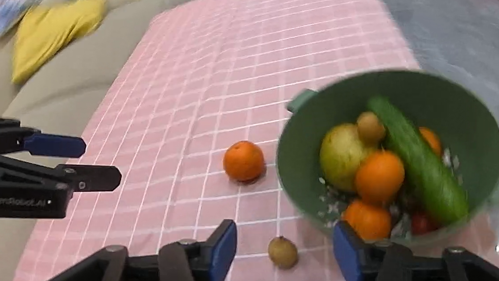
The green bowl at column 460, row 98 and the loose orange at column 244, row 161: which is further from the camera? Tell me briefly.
The loose orange is further.

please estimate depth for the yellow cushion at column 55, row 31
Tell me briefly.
The depth is 1.065 metres.

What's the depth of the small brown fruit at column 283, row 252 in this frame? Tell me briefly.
Maybe 0.292 metres.

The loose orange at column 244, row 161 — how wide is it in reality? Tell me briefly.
Around 0.049 metres across.

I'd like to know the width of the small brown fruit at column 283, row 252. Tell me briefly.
The small brown fruit at column 283, row 252: about 0.032 metres.

